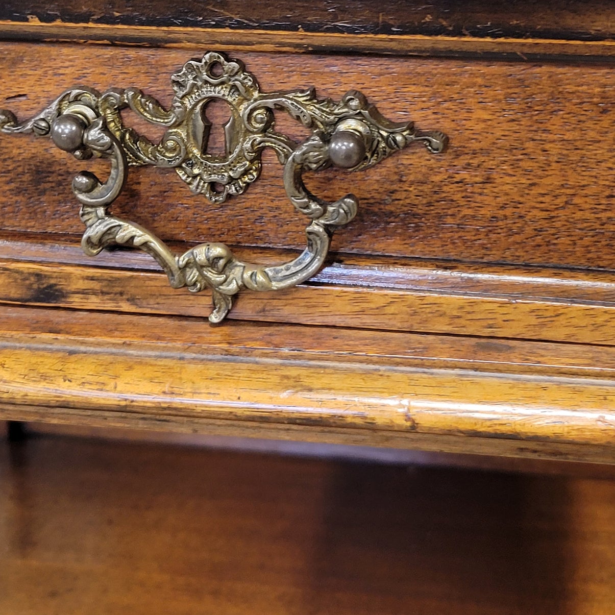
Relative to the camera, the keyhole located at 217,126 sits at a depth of 45.0 cm.
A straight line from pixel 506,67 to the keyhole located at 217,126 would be 8.7 cm long.
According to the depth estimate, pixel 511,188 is 43.8 cm from the camera.
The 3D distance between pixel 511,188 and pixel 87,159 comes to 12.8 cm.
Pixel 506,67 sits 42.7 cm from the camera.
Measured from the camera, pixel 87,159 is 46.1 cm away.
